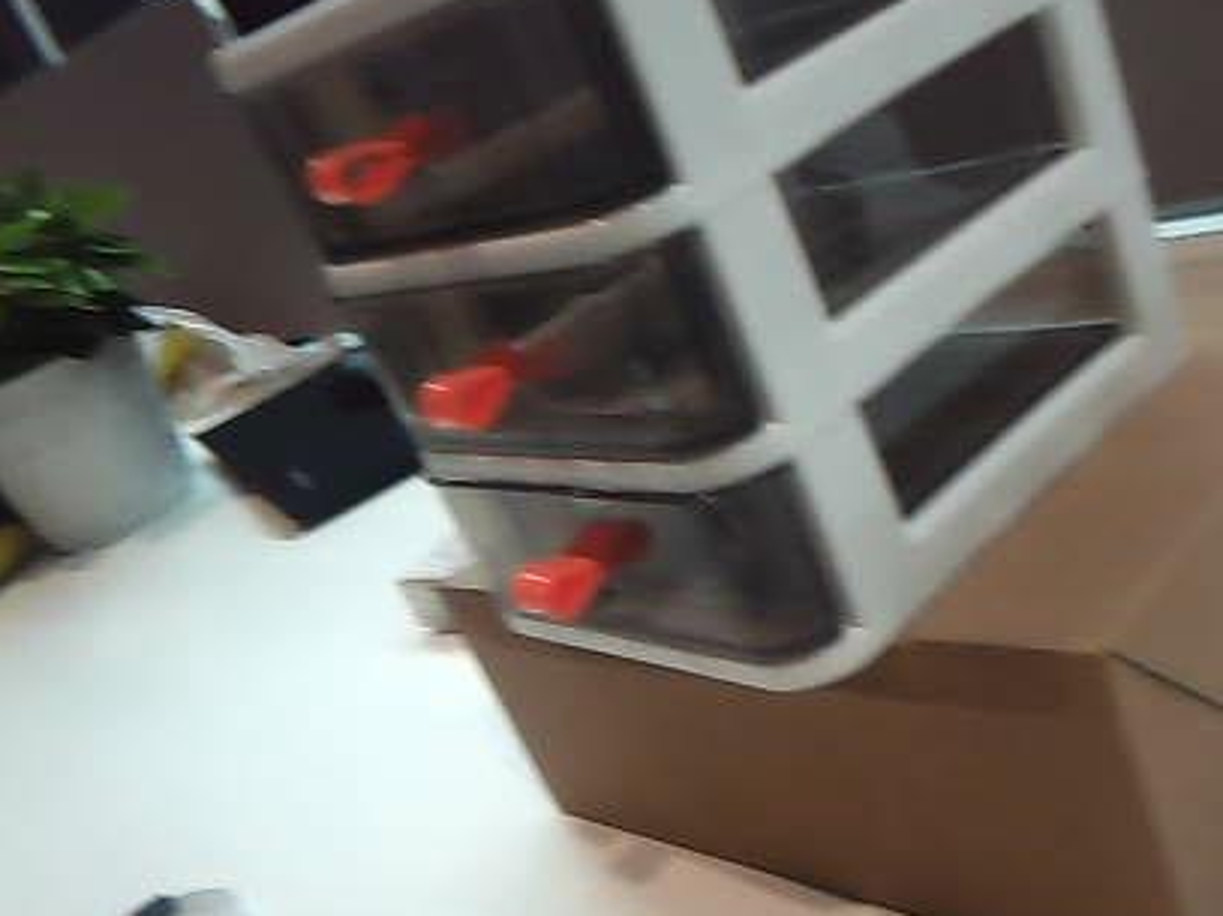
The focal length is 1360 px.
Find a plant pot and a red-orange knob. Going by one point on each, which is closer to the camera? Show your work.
Plant pot: pixel (73, 439), depth ≈ 99.6 cm
Red-orange knob: pixel (467, 397), depth ≈ 29.9 cm
Comparison: 29.9 < 99.6
Answer: red-orange knob
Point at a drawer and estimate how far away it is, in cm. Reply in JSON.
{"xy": [713, 575], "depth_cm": 29.5}
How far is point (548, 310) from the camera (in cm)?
28.4
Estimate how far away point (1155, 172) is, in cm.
70.7
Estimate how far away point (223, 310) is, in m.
1.418
